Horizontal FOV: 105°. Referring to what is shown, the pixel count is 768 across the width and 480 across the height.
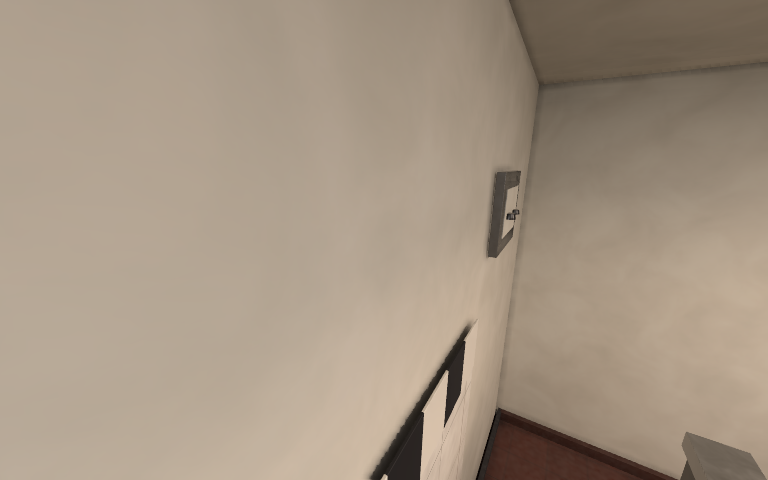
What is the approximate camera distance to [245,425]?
347 mm

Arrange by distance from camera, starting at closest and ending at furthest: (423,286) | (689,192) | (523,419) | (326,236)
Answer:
(326,236) < (423,286) < (689,192) < (523,419)

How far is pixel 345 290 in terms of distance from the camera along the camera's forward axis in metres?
0.481

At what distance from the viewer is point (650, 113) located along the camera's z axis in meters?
2.007

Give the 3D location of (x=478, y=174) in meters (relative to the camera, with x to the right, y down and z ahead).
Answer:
(0.350, -0.242, 1.103)

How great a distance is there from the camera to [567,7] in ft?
3.814

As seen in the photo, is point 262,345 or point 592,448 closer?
point 262,345

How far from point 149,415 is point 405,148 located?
1.731 feet

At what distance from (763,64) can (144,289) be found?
3.000m

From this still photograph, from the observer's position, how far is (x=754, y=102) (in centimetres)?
176.8

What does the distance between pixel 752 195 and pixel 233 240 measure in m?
2.901

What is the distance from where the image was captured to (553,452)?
8.736ft

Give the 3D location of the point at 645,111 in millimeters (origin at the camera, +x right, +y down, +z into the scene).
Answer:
(1771, -870, 2018)

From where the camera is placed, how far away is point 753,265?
6.260 ft

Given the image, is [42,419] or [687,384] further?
[687,384]

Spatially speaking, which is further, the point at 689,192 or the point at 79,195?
the point at 689,192

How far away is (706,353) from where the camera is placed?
2.115 m

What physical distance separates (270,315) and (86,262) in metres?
0.180

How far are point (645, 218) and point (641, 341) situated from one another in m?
0.958

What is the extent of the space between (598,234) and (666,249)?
409 mm

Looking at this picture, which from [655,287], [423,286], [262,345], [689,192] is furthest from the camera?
[655,287]

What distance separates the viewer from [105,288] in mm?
219

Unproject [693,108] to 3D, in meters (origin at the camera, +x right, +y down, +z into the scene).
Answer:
(1.974, -0.839, 1.900)
